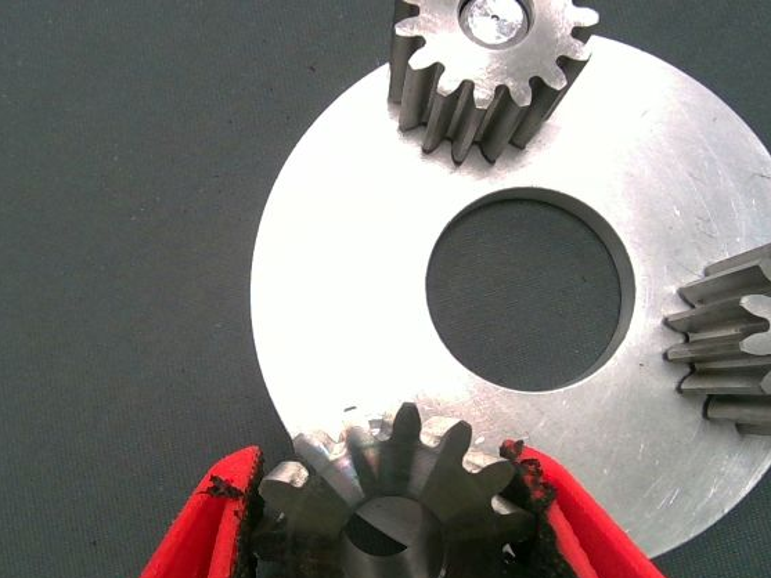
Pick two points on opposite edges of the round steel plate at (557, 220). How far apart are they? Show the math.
Physical span ≈ 10.9 cm
Endpoints: (484, 438), (617, 44)
Apparent span = √((617 - 484)² + (438 - 44)²) = 416 px
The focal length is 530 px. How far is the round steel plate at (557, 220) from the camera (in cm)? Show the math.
Distance = focal length · physical span / apparent span = 530 · 10.9 / 416 = 13.9 cm
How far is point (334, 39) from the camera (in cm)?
15.0
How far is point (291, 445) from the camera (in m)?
0.131
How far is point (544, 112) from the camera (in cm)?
11.8
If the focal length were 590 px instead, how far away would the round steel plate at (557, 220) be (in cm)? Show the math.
Distance = focal length · physical span / apparent span = 590 · 10.9 / 416 = 15.5 cm
